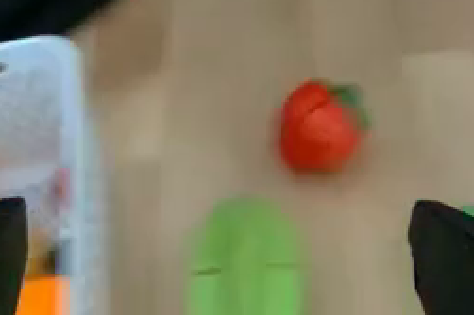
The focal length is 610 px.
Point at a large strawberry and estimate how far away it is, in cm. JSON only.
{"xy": [321, 134], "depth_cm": 29.3}
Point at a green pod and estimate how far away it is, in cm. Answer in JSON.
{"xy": [246, 276], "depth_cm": 24.7}
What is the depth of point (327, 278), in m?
0.281
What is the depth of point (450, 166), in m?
0.305
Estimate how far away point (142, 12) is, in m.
0.428
